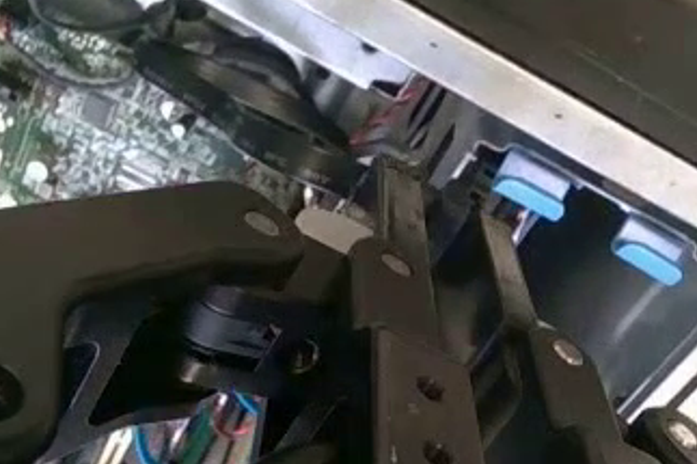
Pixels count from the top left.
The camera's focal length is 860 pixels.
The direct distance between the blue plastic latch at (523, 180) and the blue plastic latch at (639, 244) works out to 3.0 cm.
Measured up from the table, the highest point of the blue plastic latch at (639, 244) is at 15.2 cm.
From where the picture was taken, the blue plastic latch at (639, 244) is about 19.0 cm away.
